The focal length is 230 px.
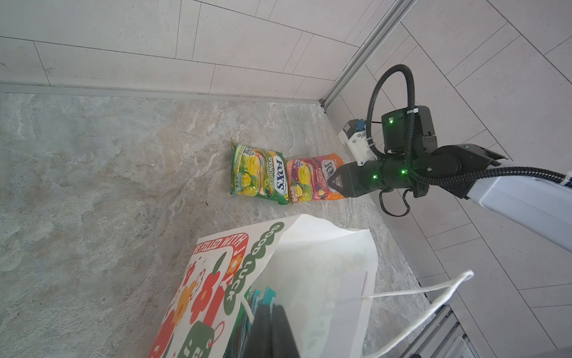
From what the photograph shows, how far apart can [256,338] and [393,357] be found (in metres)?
0.60

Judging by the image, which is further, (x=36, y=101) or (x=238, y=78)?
(x=238, y=78)

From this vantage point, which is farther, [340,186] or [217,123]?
[217,123]

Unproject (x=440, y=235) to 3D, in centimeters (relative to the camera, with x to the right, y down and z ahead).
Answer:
(43.7, 15.1, 67.0)

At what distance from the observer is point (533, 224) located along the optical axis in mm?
288

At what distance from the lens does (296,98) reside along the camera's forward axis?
82.4cm

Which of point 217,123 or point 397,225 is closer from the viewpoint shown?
point 217,123

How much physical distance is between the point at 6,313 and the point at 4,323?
0.01m

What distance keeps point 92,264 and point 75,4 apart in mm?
398

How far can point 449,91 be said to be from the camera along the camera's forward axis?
0.62 meters

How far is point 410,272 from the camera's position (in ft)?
2.18

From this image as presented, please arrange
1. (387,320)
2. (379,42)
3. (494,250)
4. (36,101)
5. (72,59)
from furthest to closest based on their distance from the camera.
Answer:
(379,42)
(494,250)
(387,320)
(72,59)
(36,101)

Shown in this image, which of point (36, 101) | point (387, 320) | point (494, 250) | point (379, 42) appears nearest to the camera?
point (36, 101)

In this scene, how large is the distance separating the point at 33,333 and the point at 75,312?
4.4 centimetres

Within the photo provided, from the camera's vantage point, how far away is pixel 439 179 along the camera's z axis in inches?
13.52

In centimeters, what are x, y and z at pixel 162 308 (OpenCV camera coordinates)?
(-19.7, 19.3, 33.5)

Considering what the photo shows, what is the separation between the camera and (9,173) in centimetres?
31.6

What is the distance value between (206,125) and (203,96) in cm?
9.4

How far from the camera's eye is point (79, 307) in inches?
11.31

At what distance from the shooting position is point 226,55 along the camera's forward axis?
55.8 centimetres

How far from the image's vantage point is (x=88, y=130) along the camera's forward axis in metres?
0.40

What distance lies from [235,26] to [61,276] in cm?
54.3

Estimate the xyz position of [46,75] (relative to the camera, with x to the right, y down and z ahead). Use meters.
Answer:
(-0.470, -0.190, 0.407)
